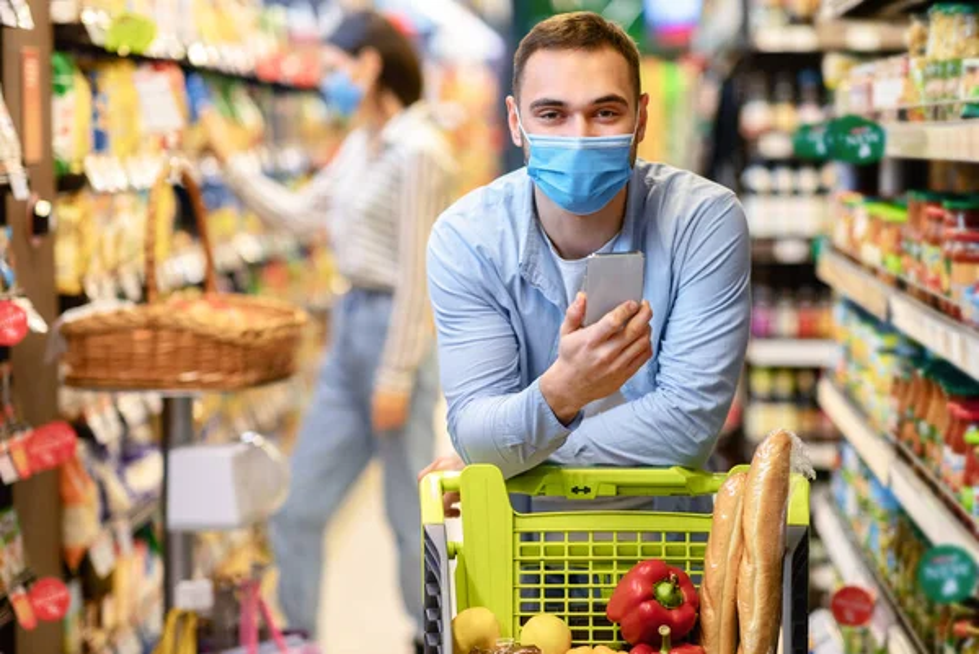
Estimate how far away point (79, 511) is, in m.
3.812
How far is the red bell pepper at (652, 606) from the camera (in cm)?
204.5
